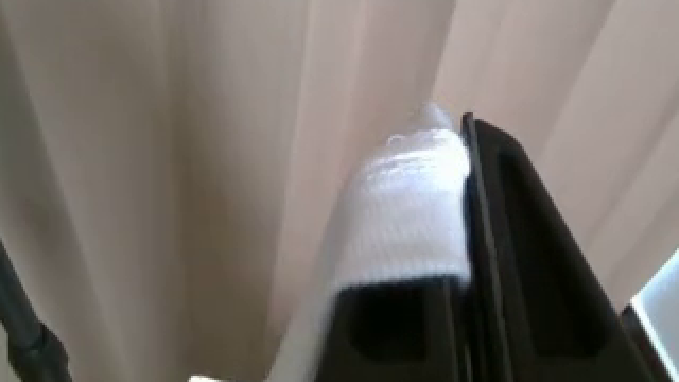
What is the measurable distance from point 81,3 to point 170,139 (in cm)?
22.5

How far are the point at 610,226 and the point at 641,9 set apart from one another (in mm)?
510

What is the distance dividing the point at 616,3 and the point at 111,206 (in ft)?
1.934

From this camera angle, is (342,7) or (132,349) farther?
(132,349)

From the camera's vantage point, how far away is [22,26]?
0.557 m

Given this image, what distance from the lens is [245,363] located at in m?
1.244

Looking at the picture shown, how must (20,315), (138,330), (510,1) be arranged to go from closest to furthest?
(20,315) < (510,1) < (138,330)

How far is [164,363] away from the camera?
1.152 metres

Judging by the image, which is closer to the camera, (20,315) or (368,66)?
(20,315)

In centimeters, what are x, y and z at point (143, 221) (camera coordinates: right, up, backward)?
(-23.1, -3.6, -84.7)

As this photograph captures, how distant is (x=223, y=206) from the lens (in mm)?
869

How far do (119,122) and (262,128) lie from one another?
5.67 inches

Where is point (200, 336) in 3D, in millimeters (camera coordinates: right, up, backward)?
(-225, -238, -1166)

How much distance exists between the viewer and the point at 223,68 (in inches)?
27.12

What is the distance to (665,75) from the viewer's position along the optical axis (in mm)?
834

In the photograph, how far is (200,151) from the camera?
0.791 m

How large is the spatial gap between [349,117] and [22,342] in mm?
412

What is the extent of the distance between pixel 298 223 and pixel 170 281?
0.712ft

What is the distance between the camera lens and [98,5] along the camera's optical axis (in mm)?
598

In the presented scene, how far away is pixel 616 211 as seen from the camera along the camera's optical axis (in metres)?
1.106

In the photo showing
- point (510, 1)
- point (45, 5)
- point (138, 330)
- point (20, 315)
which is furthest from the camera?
point (138, 330)

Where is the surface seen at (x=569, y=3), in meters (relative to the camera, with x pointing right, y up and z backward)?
(0.240, 0.196, -0.697)

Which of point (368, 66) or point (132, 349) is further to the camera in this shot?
point (132, 349)
